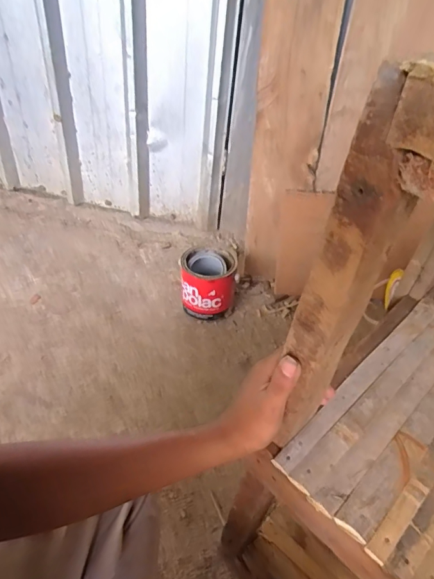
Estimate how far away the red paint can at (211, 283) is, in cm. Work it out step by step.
Endpoints: (208, 248), (208, 320)
Physical size ≈ 19.8 cm
Apparent size = 320 - 248 = 72 px
Focal length ≈ 430 px
Distance = focal length * physical size / apparent size = 430 * 19.8 / 72 = 118.2 cm
